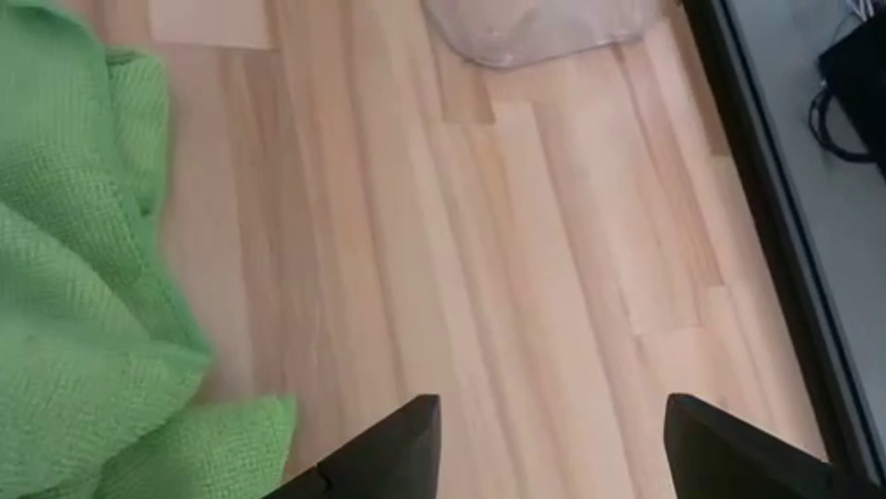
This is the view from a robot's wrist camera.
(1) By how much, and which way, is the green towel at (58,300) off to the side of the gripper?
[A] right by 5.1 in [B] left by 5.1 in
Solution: B
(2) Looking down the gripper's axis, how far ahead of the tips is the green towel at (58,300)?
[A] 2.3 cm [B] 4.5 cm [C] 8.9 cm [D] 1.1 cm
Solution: B
